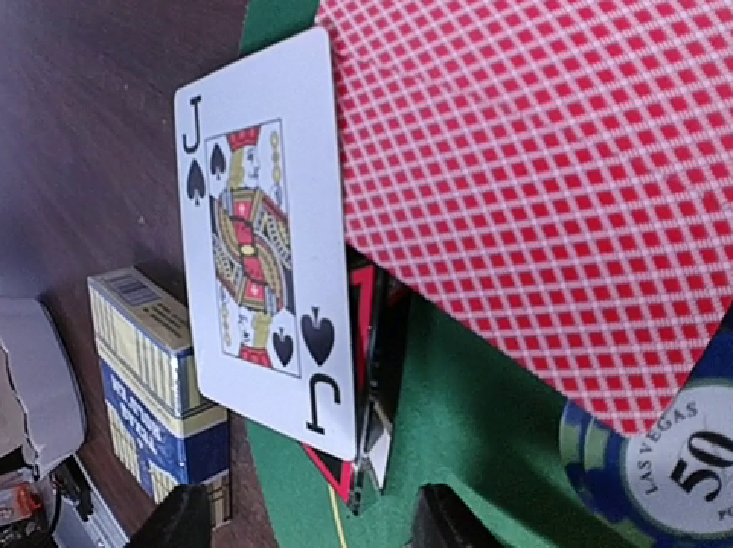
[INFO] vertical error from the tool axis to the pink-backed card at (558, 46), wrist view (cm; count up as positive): 8.6
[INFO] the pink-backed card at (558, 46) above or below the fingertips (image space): above
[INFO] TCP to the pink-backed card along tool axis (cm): 0.7
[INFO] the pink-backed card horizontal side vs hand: right
